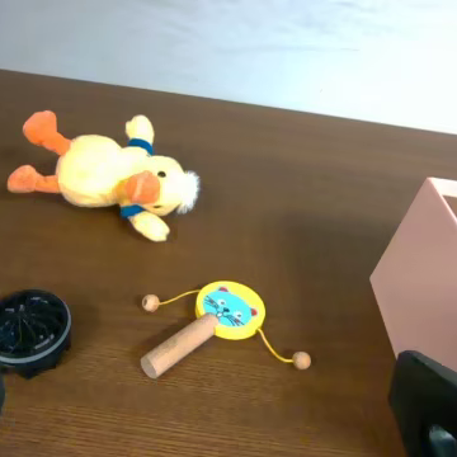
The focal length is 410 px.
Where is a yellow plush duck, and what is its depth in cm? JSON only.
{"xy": [109, 175], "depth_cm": 33.7}
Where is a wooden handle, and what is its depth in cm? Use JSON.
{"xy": [170, 351], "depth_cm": 25.1}
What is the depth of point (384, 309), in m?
0.312
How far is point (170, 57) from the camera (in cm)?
56.9
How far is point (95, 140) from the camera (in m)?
0.345
